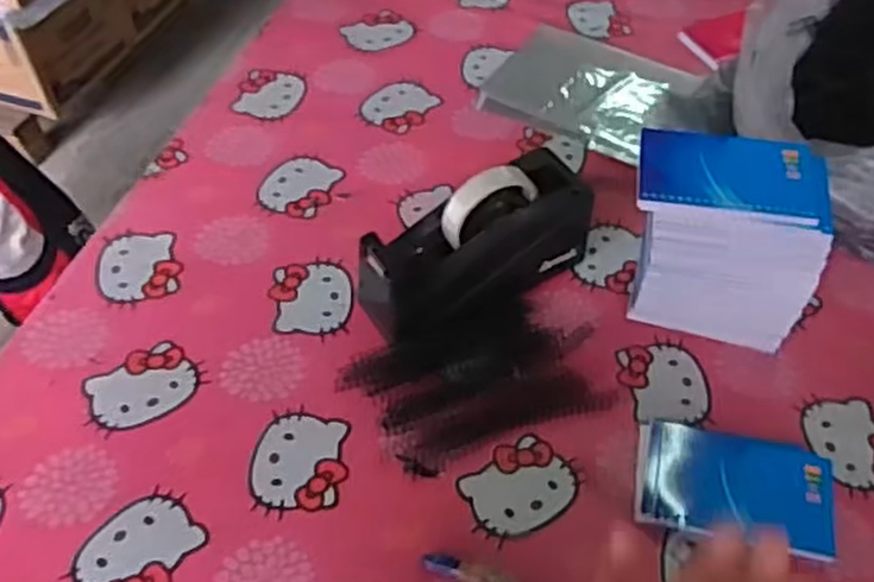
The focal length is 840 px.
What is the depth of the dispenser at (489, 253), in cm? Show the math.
Edges: (365, 311), (590, 187)
True span ≈ 22.0 cm
Span in the image = √((590 − 365)² + (311 − 187)²) = 257 px
Distance = focal length × true span ÷ span in the image = 840 × 22.0 ÷ 257 = 71.9 cm
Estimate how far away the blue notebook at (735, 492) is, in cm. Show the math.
Edges: (636, 469), (834, 508)
True span ≈ 15.1 cm
Span in the image = √((834 − 636)² + (508 − 469)²) = 202 px
Distance = focal length × true span ÷ span in the image = 840 × 15.1 ÷ 202 = 62.8 cm
